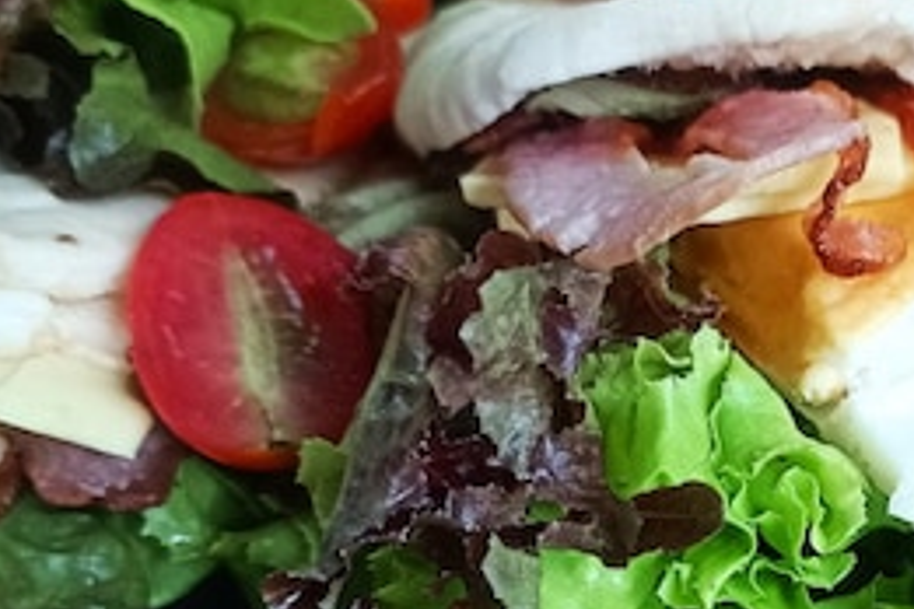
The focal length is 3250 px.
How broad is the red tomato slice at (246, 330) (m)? Looks like 0.031 meters.
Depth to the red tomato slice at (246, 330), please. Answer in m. Somewhere near 0.429 meters.
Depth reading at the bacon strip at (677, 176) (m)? I'd estimate 0.423 meters.
